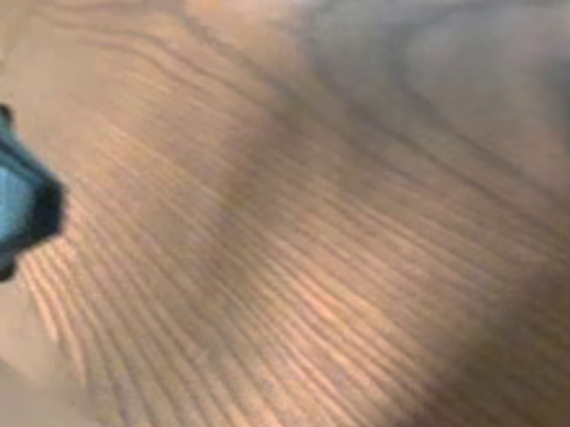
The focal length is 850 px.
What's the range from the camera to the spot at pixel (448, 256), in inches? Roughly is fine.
The spot at pixel (448, 256) sits about 13 inches away.

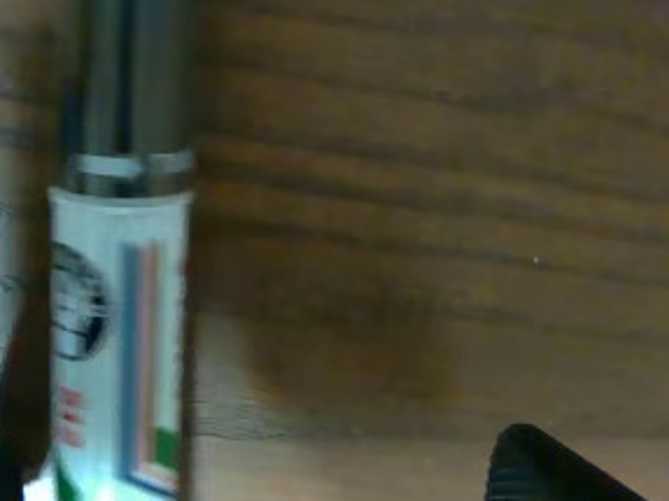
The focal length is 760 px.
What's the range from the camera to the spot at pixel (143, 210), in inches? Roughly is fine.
The spot at pixel (143, 210) sits about 3 inches away.

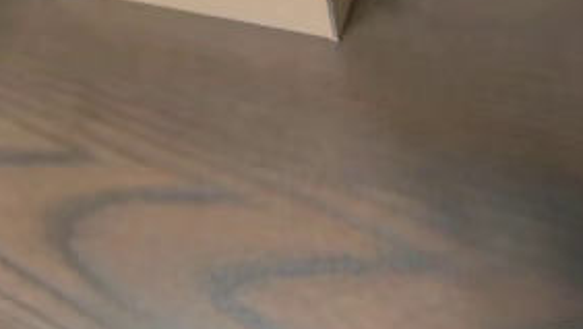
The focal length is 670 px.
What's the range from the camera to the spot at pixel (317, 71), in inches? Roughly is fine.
The spot at pixel (317, 71) sits about 15 inches away.

